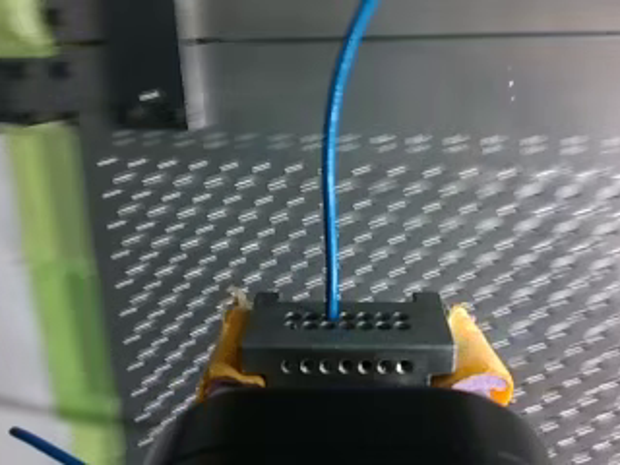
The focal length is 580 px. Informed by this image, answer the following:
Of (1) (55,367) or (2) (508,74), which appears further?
(1) (55,367)

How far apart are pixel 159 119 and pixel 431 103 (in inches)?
6.21

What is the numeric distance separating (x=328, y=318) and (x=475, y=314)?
0.24 m

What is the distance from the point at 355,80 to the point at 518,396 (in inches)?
8.19

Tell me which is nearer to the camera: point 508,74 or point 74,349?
point 508,74

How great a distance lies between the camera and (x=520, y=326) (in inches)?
13.06

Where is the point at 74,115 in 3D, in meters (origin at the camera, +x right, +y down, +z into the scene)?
(-0.144, -0.071, 0.368)

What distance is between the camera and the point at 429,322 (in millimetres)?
116

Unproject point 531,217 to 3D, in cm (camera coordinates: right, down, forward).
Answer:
(12.2, -0.8, 31.5)

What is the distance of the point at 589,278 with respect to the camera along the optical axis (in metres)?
0.32

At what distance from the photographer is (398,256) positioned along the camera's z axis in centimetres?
33.9

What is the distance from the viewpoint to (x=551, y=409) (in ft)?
1.11

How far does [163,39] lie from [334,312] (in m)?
0.27

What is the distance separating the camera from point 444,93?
0.31 metres

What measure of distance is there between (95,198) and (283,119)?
13.6 centimetres

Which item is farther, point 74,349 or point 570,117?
point 74,349

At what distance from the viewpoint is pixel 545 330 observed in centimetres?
32.9

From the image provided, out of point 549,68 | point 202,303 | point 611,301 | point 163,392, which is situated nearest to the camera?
point 549,68

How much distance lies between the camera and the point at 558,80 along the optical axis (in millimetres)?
295

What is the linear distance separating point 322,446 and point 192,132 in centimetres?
30.1

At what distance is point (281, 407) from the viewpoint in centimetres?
7.8

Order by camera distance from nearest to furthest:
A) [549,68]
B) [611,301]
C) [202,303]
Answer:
[549,68] → [611,301] → [202,303]

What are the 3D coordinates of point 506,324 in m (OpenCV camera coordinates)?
(0.114, 0.054, 0.333)
